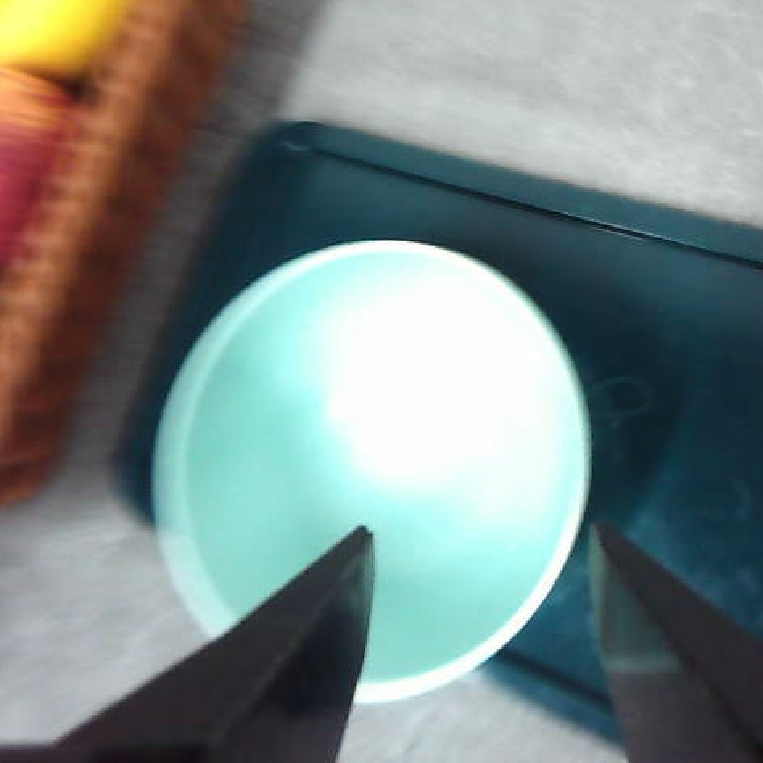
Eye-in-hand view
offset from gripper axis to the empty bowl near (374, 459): Left: 3.7 cm, down: 4.7 cm.
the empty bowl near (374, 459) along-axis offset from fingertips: 12.0 cm.
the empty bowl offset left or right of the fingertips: Left: 3.7 cm.
